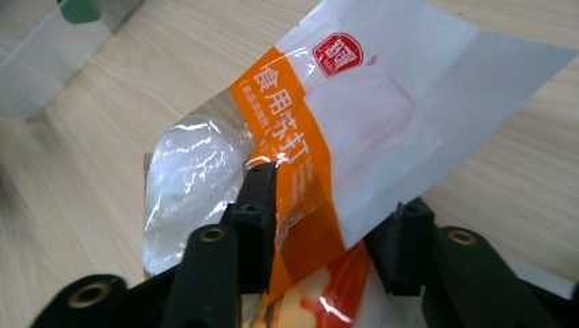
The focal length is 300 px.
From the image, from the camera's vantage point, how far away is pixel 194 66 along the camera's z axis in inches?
10.11

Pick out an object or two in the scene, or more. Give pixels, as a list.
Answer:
- orange band (321,152)

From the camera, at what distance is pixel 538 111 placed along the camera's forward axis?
0.490 ft

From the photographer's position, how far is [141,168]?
0.759ft

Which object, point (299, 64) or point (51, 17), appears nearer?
point (299, 64)

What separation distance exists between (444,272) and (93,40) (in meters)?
0.38

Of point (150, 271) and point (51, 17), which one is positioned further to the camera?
point (51, 17)

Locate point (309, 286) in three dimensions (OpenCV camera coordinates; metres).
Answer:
(0.007, 0.043, 0.105)

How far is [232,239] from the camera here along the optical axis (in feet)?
0.22

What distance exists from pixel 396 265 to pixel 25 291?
280mm

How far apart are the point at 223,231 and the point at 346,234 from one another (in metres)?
0.04

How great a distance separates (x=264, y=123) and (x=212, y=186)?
42 mm

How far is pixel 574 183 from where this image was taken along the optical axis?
0.437 ft

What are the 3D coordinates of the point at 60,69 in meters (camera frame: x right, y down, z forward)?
(-0.234, -0.097, 0.301)

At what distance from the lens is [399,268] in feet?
0.25

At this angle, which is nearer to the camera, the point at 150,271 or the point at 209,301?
the point at 209,301

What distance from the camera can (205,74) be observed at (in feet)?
0.81

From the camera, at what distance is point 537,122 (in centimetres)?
14.8
